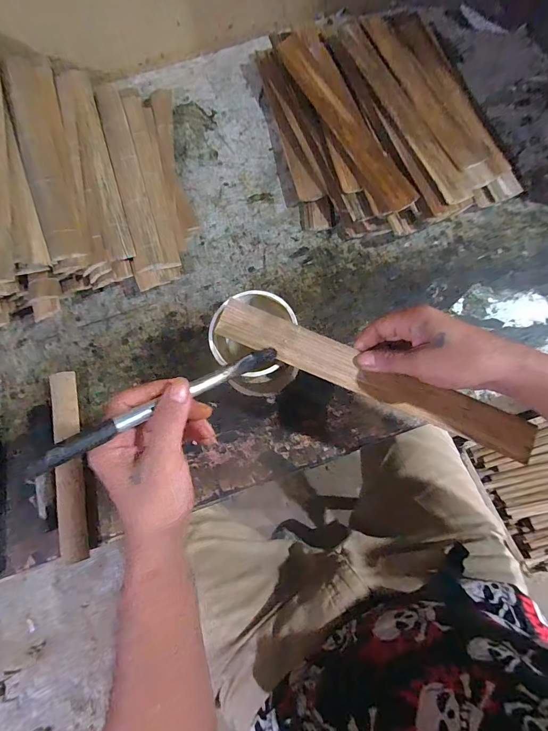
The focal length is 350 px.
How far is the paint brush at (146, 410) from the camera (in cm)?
27.9
